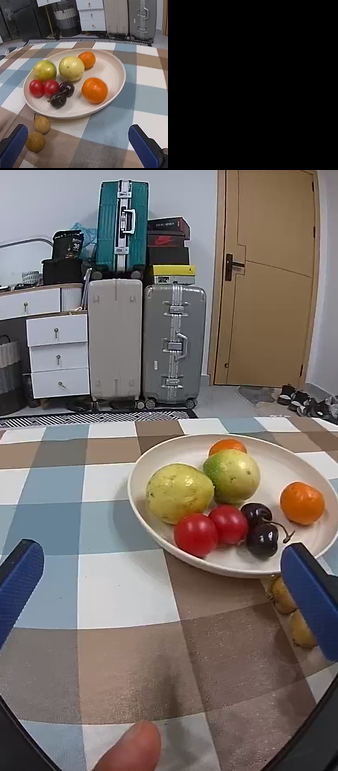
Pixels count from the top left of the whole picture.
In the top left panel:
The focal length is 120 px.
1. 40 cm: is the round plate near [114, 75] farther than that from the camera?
No
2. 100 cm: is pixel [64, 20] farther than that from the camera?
Yes
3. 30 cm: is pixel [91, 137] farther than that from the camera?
No
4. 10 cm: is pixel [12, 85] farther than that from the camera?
Yes
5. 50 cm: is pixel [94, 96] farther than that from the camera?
No
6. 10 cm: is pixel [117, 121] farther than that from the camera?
Yes
